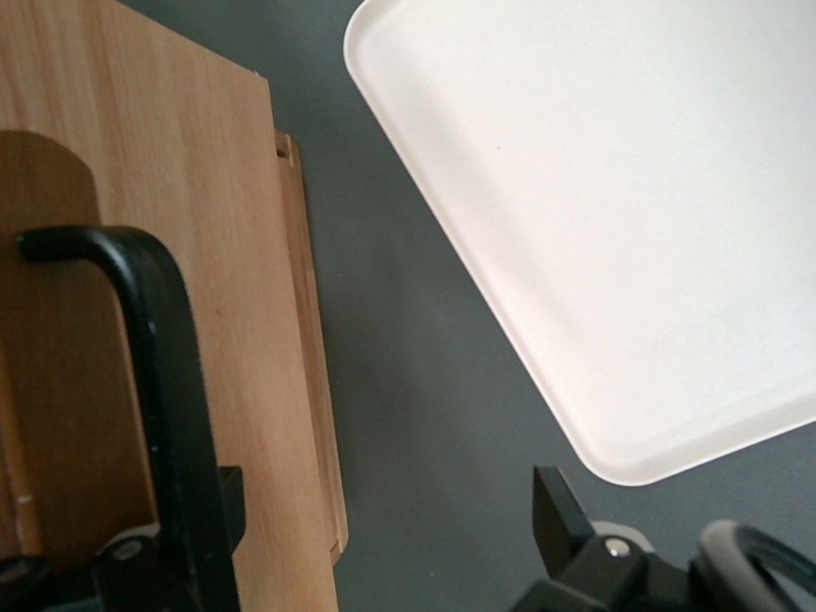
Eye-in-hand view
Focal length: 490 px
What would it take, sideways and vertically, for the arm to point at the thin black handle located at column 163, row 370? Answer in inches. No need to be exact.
2 in left; 2 in up

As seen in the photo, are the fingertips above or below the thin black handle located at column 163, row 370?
below

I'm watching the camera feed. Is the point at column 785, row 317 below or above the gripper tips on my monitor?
above

